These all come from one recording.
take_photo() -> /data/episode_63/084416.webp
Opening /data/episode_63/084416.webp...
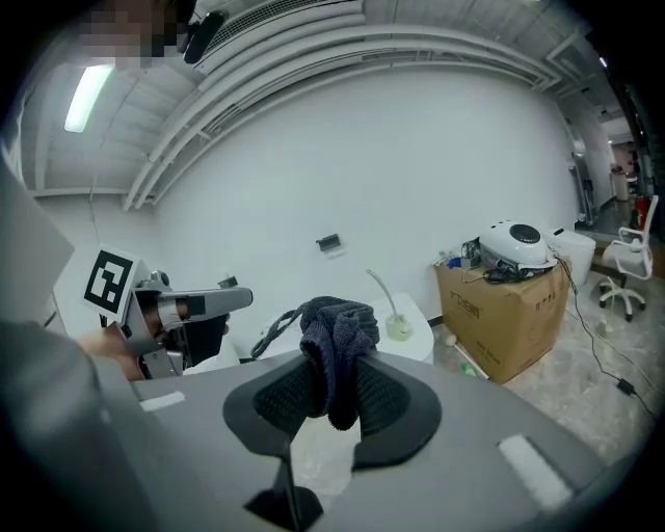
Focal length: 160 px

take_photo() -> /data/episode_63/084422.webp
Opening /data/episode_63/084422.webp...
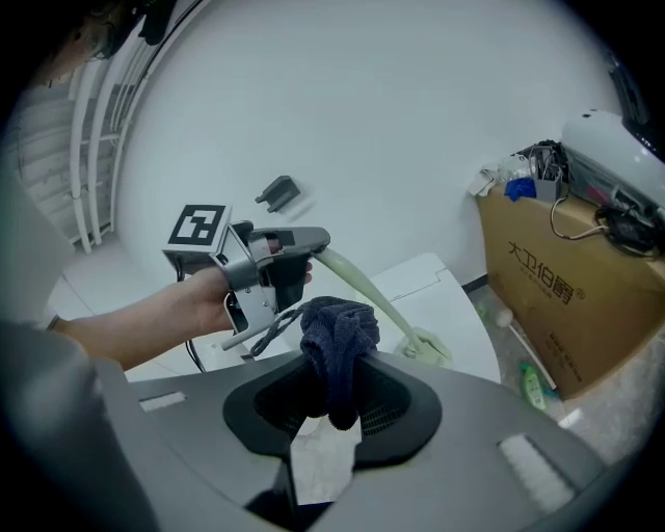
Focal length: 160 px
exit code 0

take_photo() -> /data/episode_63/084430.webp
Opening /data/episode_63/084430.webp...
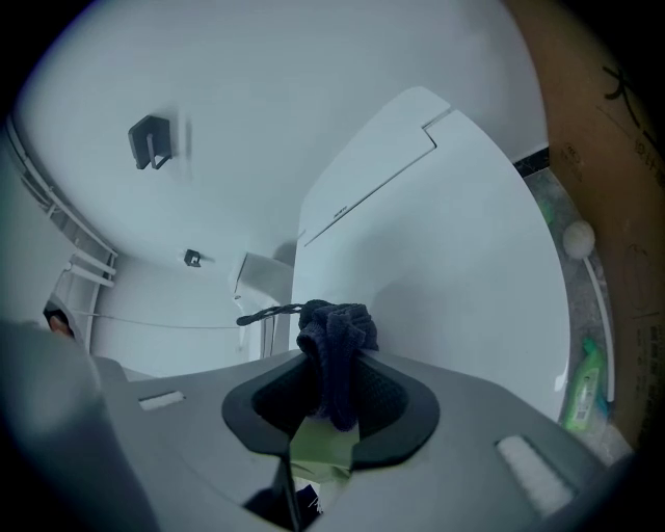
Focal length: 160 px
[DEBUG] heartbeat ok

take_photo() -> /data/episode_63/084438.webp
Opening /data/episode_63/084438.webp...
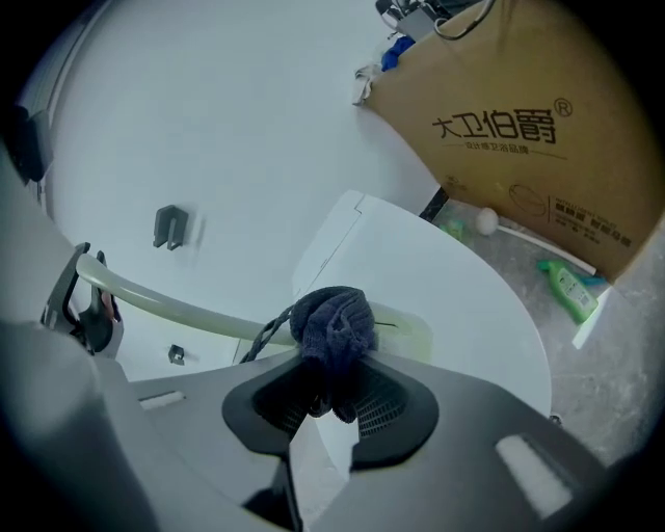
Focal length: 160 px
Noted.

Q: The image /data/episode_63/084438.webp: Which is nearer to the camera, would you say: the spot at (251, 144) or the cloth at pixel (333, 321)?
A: the cloth at pixel (333, 321)
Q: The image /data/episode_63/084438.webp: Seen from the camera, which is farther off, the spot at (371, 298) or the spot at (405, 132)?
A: the spot at (405, 132)
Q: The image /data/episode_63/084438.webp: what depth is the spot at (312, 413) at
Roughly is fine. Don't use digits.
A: nine centimetres
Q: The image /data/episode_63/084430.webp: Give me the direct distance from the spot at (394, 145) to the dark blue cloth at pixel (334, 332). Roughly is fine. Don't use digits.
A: twenty-four centimetres
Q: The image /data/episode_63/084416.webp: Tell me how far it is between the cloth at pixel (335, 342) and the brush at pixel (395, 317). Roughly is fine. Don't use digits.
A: seventy-nine centimetres
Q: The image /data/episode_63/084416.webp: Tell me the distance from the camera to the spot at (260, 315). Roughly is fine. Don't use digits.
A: one hundred fifty-five centimetres
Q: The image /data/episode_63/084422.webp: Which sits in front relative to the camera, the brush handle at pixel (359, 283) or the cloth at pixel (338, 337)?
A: the cloth
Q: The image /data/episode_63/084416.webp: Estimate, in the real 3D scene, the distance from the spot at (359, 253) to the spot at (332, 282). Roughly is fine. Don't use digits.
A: thirty-three centimetres
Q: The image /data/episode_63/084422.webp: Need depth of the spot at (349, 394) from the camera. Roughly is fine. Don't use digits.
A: nine centimetres
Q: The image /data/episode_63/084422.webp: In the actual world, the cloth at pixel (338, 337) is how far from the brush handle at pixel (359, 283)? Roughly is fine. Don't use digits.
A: thirteen centimetres
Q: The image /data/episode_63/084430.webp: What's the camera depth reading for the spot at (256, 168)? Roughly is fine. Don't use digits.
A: forty-five centimetres
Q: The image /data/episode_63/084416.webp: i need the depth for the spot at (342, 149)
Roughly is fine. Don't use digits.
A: one hundred twelve centimetres
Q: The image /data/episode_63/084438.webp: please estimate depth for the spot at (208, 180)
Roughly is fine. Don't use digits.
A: forty-six centimetres
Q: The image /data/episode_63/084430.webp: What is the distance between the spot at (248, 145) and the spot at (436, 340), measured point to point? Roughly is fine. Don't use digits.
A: sixty centimetres
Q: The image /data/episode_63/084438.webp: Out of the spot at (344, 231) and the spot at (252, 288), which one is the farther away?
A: the spot at (252, 288)
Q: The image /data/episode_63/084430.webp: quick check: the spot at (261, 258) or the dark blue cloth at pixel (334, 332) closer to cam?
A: the dark blue cloth at pixel (334, 332)
